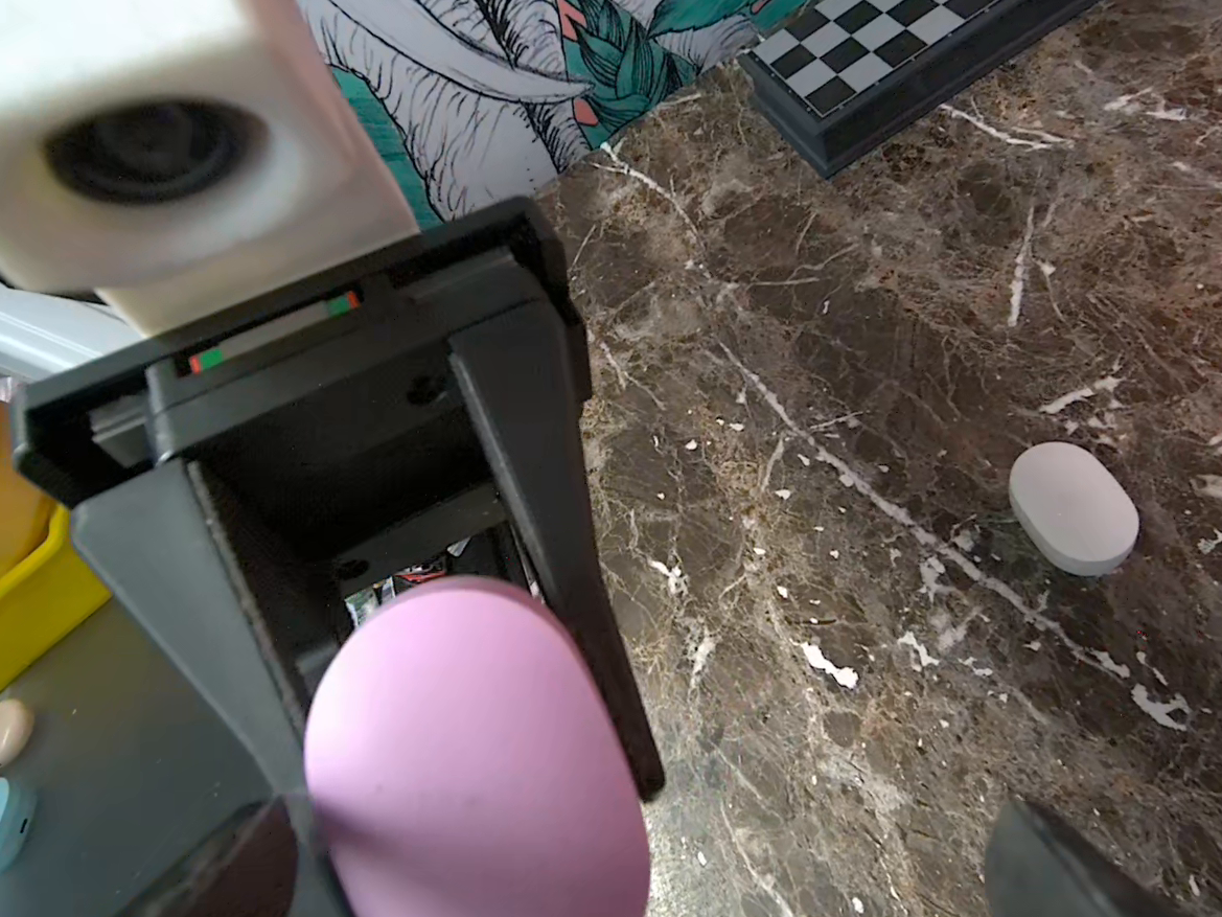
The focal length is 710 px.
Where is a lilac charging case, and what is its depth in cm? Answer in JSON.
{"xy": [470, 784], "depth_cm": 9.3}
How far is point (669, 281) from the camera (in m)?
0.526
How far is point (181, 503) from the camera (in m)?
0.112
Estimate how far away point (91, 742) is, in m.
0.523
